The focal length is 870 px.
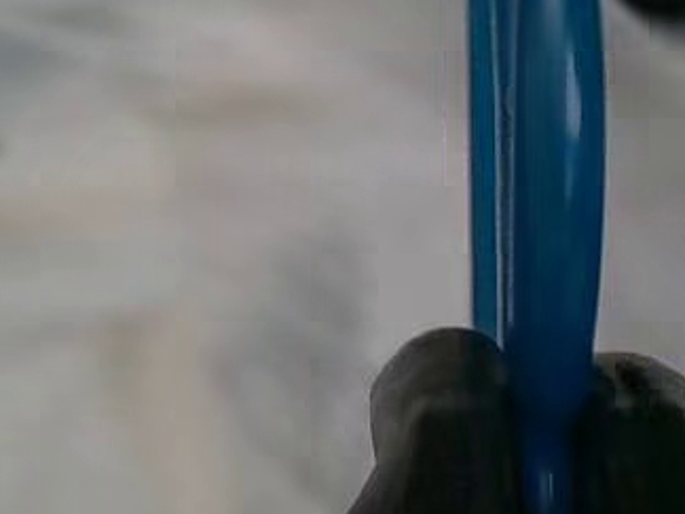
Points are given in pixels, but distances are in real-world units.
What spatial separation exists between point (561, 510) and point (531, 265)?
0.022 meters

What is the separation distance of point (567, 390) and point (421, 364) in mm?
14

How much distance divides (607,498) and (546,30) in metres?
0.040

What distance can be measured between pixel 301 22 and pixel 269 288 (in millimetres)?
246

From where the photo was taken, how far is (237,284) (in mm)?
770

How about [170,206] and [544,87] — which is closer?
[544,87]

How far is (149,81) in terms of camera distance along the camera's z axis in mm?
817

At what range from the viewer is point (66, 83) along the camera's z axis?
83.2 cm

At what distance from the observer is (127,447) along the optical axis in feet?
2.499

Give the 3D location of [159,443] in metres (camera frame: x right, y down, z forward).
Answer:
(-0.154, 0.161, 0.755)

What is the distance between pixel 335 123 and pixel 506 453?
72.5 cm

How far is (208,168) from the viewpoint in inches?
31.26

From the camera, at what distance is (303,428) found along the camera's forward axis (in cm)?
72.9

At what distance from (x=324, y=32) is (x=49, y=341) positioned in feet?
1.210

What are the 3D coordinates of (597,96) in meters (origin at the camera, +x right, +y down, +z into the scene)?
(0.023, -0.014, 0.074)

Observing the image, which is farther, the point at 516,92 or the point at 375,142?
the point at 375,142

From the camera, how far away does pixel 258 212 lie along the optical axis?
779 mm

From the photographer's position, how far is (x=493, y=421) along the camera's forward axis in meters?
0.072

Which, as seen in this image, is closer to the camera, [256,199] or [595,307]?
[595,307]

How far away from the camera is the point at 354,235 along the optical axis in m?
0.758

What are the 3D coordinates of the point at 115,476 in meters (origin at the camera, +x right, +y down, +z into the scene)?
(-0.192, 0.190, 0.758)
